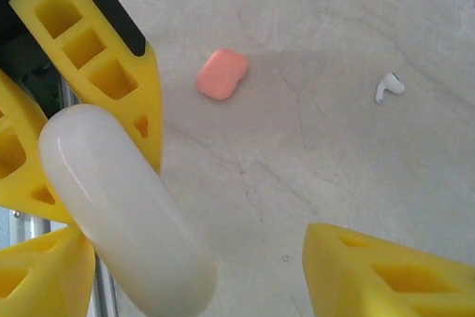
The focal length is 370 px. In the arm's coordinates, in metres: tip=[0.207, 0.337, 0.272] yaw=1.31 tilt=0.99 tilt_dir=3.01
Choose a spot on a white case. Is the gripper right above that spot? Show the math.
White case: at (127, 208)
Where the gripper would land: (198, 244)
Gap right in the picture ≈ -0.012 m
Gap up in the picture ≈ 0.005 m
Picture right, in the arm's axes = (cos(yaw), sin(yaw)) = (cos(1.31), sin(1.31)) = (0.258, 0.966)
Picture up, in the arm's axes = (-sin(yaw), cos(yaw)) = (-0.966, 0.258)
Move = gap right × picture right + gap up × picture up = -0.012 × (0.258, 0.966) + 0.005 × (-0.966, 0.258) = (-0.008, -0.010) m
Goal = tip + move = (0.207, 0.337) + (-0.008, -0.010) = (0.199, 0.327) m
Length of the move = √((-0.008)² + (-0.010)²) = 0.013 m
Lined up (within 0.02 m)? 0.013 < 0.02, so yes
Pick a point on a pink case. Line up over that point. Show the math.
Pink case: at (222, 74)
Where the gripper would land: (198, 244)
Gap right in the picture ≈ -0.020 m, ignoring height (the point only appears right of the landing spot because of the viewpoint)
Gap up in the picture ≈ 0.216 m
Picture right, in the arm's axes = (cos(yaw), sin(yaw)) = (cos(1.31), sin(1.31)) = (0.258, 0.966)
Picture up, in the arm's axes = (-sin(yaw), cos(yaw)) = (-0.966, 0.258)
Move = gap right × picture right + gap up × picture up = -0.020 × (0.258, 0.966) + 0.216 × (-0.966, 0.258) = (-0.214, 0.036) m
Goal = tip + move = (0.207, 0.337) + (-0.214, 0.036) = (-0.007, 0.373) m
Length of the move = √((-0.214)² + 0.036²) = 0.217 m
Lined up before the move (within 0.02 m)? 0.217 ≥ 0.02, so no
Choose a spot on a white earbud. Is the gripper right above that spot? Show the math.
White earbud: at (388, 85)
Where the gripper would land: (198, 244)
Gap right in the picture ≈ 0.146 m
Gap up in the picture ≈ 0.183 m
Picture right, in the arm's axes = (cos(yaw), sin(yaw)) = (cos(1.31), sin(1.31)) = (0.258, 0.966)
Picture up, in the arm's axes = (-sin(yaw), cos(yaw)) = (-0.966, 0.258)
Move = gap right × picture right + gap up × picture up = 0.146 × (0.258, 0.966) + 0.183 × (-0.966, 0.258) = (-0.139, 0.188) m
Goal = tip + move = (0.207, 0.337) + (-0.139, 0.188) = (0.068, 0.525) m
Length of the move = √((-0.139)² + 0.188²) = 0.234 m
Lined up (within 0.02 m)? 0.234 ≥ 0.02, so no
